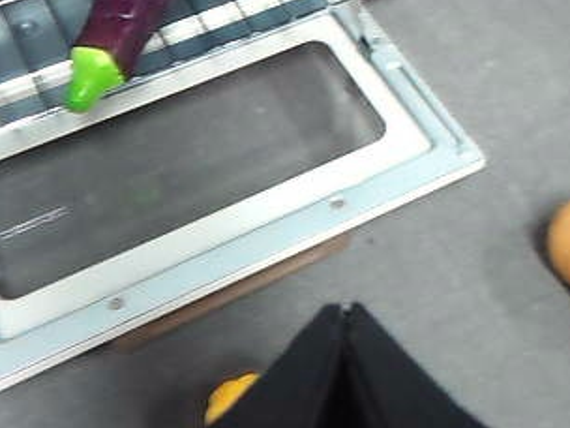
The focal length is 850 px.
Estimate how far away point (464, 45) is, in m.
0.569
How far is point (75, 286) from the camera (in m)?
0.416
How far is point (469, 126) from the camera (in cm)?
53.2
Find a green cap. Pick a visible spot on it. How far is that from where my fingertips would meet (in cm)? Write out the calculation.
Where the fingertips would meet: pixel (349, 365), depth ≈ 12.3 cm
Green cap: pixel (96, 74), depth ≈ 42.9 cm
Ahead = object depth − fingertip depth = 42.9 − 12.3 = 30.6 cm
Right of the fingertips ≈ -12.5 cm
Down from the fingertips ≈ -7.3 cm
Distance = √(ahead² + right² + down²) = √(30.6² + (-12.5)² + (-7.3)²) = 33.9 cm
